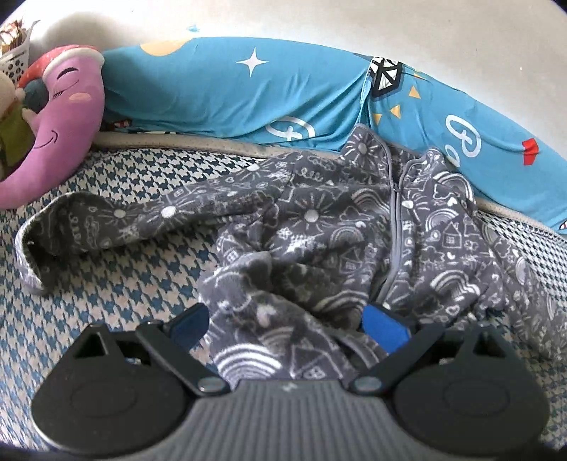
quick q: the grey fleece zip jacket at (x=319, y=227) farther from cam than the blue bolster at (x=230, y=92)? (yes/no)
no
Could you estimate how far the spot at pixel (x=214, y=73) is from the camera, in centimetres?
Its depth is about 34.2 cm.
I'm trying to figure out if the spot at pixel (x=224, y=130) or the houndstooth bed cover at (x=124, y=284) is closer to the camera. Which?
The houndstooth bed cover at (x=124, y=284) is closest.
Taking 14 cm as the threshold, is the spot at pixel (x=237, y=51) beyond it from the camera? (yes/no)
yes
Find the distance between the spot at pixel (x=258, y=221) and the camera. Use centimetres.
26.3 cm.
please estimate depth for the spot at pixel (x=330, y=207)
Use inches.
It's 11.5 in away.
